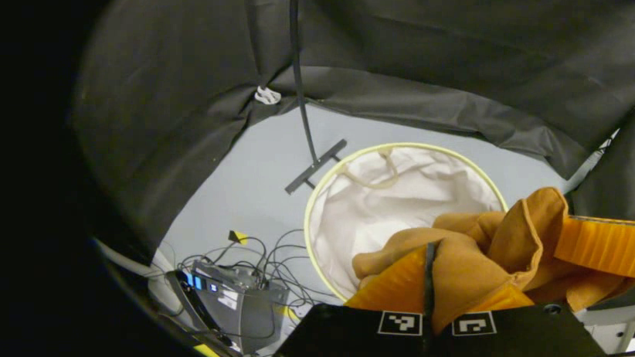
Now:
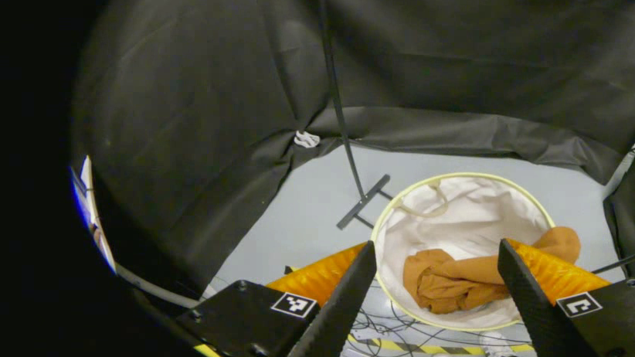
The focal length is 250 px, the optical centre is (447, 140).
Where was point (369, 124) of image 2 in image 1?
[334, 85]
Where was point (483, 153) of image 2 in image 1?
[446, 129]
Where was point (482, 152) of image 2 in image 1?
[446, 128]
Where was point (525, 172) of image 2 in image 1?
[487, 154]
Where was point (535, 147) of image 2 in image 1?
[501, 130]
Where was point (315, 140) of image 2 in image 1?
[276, 97]
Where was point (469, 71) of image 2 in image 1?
[443, 43]
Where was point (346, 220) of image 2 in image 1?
[295, 184]
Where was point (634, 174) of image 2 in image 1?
[599, 173]
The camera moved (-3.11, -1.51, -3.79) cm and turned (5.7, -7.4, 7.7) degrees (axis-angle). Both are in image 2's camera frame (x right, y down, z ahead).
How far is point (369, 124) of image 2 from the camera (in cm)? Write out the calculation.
Match in image 1: (334, 85)
Lens distortion: too large to triangulate
Depth ≈ 110.1 cm
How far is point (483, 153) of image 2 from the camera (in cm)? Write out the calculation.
Match in image 1: (446, 129)
Lens distortion: small
Corrected for the turn = (446, 129) rotated by (-5.7, 7.4, -7.7) degrees = (479, 152)
Shift in x = 479 − 483 = -4 px, too small to triangulate
Depth ≈ 121.6 cm
